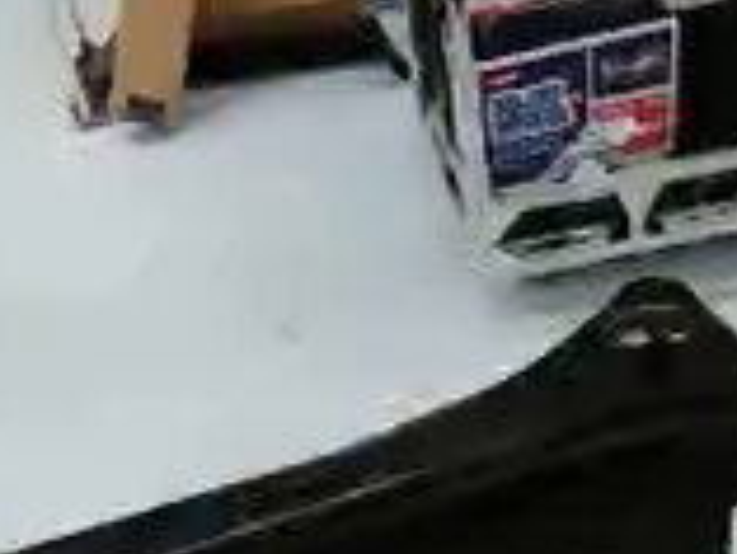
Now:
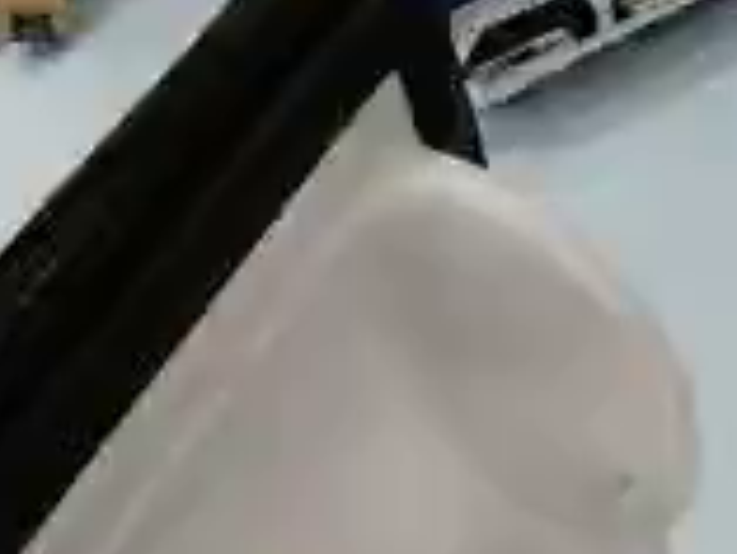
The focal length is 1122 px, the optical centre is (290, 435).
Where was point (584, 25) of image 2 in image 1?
[618, 229]
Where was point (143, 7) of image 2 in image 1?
[245, 112]
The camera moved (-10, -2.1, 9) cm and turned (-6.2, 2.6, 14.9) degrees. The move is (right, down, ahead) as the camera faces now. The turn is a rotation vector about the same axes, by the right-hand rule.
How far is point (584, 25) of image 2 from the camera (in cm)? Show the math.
Same point in image 1: (618, 229)
Lens distortion: small
Without the rotation = (618, 229) rotated by (6.2, -2.6, -14.9) degrees = (492, 32)
Shift in x = 492 − 584 = -92 px
Pixels from centre = 492 − 290 = 202 px
Depth = (focal length × move right − pixels from centre × move ahead) ÷ shift = (1122 × (-10) − 202 × 9) ÷ (-92) = (-11220 − 1818) ÷ (-92) = -13038 ÷ (-92) = 141.7 cm
